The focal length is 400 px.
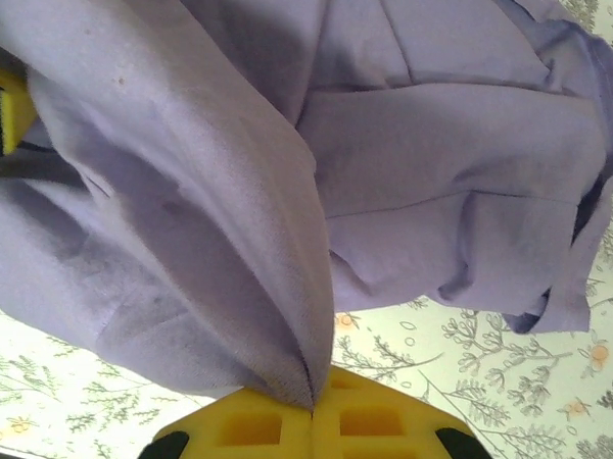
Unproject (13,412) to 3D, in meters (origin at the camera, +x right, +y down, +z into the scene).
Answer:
(-0.185, 0.116, 0.248)

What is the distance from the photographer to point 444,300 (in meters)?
0.26

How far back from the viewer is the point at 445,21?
264mm

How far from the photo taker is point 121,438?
25.5 cm

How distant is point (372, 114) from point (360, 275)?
10.3cm

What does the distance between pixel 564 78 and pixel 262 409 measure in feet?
1.01

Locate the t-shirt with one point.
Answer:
(231,222)

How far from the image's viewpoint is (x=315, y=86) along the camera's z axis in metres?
0.26

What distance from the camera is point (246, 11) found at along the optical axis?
0.811 feet

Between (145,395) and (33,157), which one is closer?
(33,157)

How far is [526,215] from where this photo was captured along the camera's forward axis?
0.849ft

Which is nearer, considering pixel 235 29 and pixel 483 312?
pixel 235 29

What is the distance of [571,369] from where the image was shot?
29.2 centimetres

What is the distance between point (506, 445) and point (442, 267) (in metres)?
0.15

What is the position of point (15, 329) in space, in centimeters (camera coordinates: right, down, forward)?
(-18.4, 6.4, 24.9)

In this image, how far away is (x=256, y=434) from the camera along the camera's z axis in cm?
7.2

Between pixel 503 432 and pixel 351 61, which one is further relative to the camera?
pixel 503 432

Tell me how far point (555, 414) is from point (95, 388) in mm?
323
